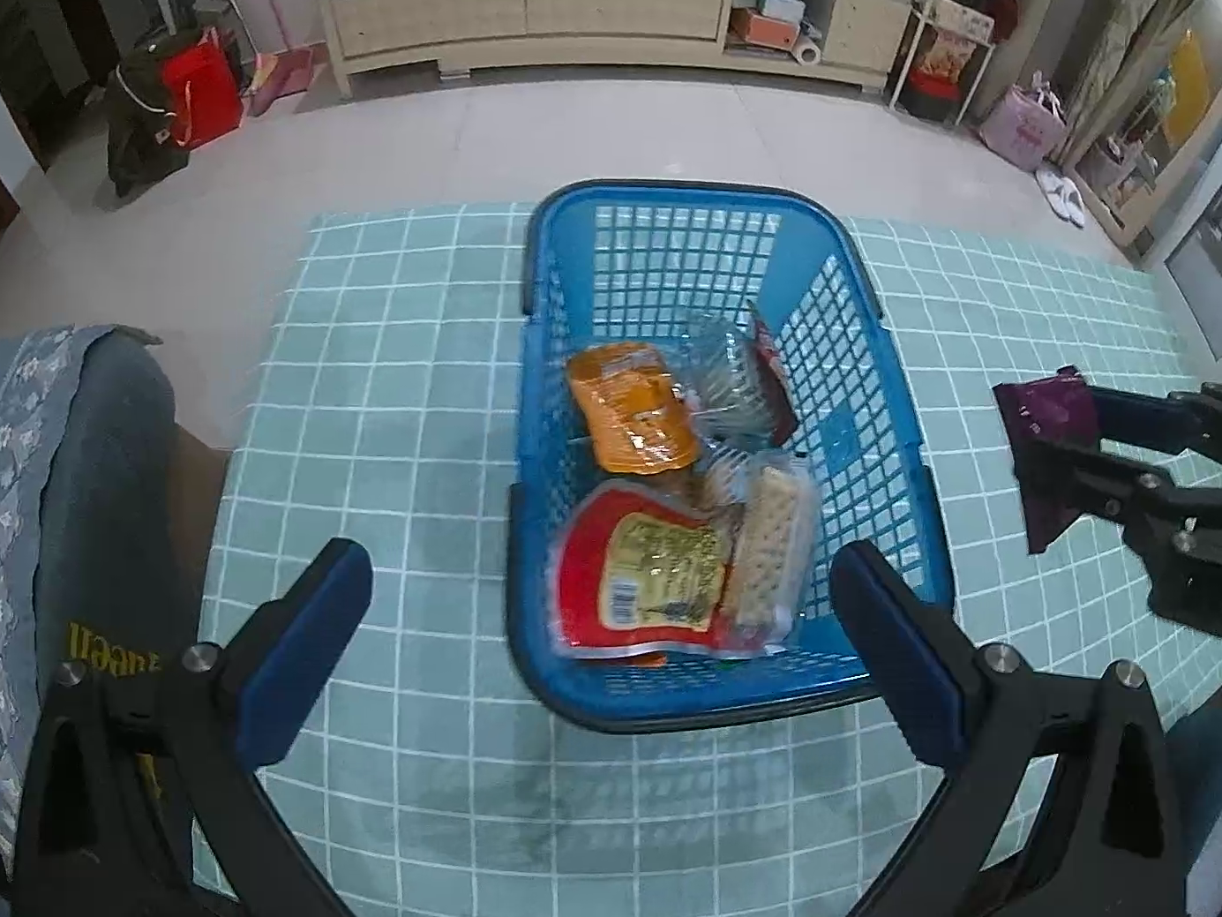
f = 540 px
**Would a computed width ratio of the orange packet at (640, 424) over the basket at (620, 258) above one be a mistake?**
yes

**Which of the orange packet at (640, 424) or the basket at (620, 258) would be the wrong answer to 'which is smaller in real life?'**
the basket

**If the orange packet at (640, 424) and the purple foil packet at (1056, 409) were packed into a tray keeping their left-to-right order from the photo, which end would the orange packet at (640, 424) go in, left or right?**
left

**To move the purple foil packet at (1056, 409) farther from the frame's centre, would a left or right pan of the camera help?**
left

